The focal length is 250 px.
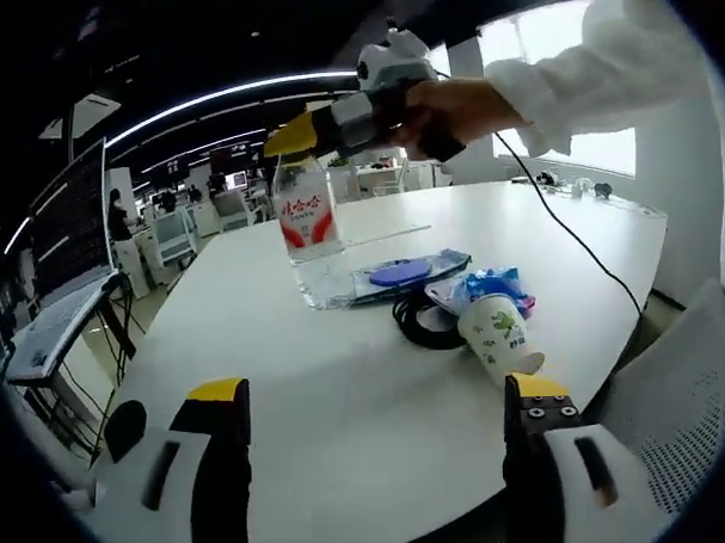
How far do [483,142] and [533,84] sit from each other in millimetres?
3091

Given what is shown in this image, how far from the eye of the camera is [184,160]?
2.557m

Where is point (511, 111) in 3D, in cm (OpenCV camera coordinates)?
(13.8, -15.2, 17.1)

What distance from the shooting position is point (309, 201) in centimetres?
21.1

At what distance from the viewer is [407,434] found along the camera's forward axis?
0.592 ft

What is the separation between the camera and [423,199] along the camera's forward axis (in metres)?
1.042

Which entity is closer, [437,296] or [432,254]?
[437,296]

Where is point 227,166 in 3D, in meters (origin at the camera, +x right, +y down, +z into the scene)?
(-1.893, -1.442, 2.921)

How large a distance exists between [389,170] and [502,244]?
3364mm

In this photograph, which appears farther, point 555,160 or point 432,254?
point 555,160

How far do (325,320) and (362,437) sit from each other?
0.193m

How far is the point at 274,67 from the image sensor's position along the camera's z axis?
113.91 inches

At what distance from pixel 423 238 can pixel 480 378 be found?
0.432 meters

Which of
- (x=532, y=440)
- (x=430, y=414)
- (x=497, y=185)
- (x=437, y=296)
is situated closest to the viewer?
(x=532, y=440)

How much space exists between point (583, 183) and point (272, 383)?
1.870 metres

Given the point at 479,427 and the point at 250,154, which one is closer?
the point at 479,427

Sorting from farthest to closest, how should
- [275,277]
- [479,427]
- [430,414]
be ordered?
[275,277] → [430,414] → [479,427]

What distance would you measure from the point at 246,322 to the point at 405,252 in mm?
351

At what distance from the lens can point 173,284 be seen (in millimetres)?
2576

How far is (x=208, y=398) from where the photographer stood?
0.079 m

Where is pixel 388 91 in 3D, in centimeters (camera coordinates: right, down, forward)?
(2.0, -15.3, 17.4)

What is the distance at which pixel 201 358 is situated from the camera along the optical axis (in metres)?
0.297

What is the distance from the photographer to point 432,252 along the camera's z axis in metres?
0.519
